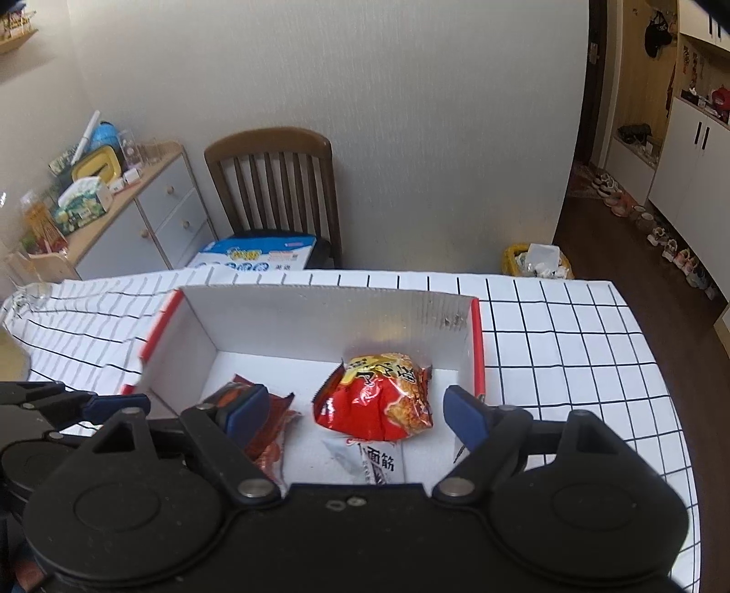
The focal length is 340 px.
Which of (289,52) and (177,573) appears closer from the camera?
(177,573)

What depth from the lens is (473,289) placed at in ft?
1.33

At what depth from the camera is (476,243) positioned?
1.16 metres

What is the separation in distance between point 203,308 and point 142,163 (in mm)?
883

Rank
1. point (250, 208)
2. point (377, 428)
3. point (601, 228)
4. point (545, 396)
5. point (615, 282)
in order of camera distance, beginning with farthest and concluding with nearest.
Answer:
1. point (601, 228)
2. point (615, 282)
3. point (250, 208)
4. point (545, 396)
5. point (377, 428)

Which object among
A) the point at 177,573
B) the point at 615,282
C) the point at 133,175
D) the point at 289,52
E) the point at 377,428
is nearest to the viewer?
the point at 177,573

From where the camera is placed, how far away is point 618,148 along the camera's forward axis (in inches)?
70.50

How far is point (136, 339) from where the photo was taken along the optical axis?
1.288 ft

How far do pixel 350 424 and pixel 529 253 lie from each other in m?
1.04

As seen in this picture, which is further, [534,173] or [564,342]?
[534,173]

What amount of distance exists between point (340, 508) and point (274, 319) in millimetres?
277

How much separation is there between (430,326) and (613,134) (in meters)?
2.84

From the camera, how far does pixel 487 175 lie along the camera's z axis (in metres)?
0.96

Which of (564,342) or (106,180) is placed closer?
(564,342)

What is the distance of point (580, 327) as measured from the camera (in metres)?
0.35

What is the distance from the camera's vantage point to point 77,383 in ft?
1.18

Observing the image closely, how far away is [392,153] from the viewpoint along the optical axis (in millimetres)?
941

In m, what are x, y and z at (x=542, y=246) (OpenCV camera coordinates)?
(0.640, -0.224, 1.039)

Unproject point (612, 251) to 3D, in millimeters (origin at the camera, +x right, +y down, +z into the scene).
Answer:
(1481, -349, 1544)

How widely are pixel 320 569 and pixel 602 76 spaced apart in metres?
3.08

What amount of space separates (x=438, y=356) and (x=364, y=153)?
0.82 metres

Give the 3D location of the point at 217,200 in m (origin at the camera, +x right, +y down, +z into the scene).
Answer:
(-0.495, -0.393, 1.085)

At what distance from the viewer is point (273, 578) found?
36 millimetres
